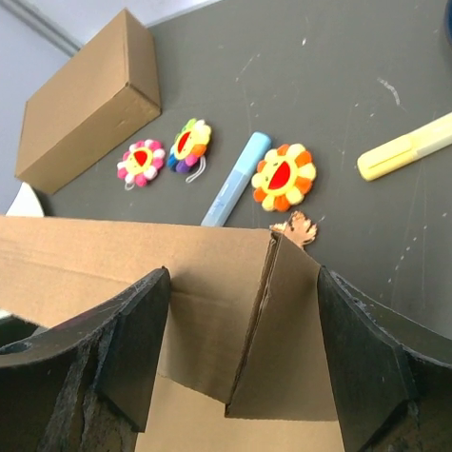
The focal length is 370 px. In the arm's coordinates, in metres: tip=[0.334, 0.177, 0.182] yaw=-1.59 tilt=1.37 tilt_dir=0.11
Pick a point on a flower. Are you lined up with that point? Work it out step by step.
Flower: pixel (283, 181)
Where the gripper would land if lowered straight down: (244, 277)
Error right in the picture ≈ -0.052 m, after correcting for the viewing angle (in raw pixels, the point is right of the landing spot)
Error up in the picture ≈ 0.142 m
Picture right, in the arm's axes = (cos(yaw), sin(yaw)) = (cos(-1.59), sin(-1.59)) = (-0.019, -1.000)
Picture up, in the arm's axes = (-sin(yaw), cos(yaw)) = (1.000, -0.019)
Move = error right × picture right + error up × picture up = -0.052 × (-0.019, -1.000) + 0.142 × (1.000, -0.019) = (0.143, 0.049) m
Target = tip + move = (0.334, 0.177) + (0.143, 0.049) = (0.477, 0.226) m
Distance to move = √(0.143² + 0.049²) = 0.151 m
Lined up (within 0.02 m)? 0.151 ≥ 0.02, so no
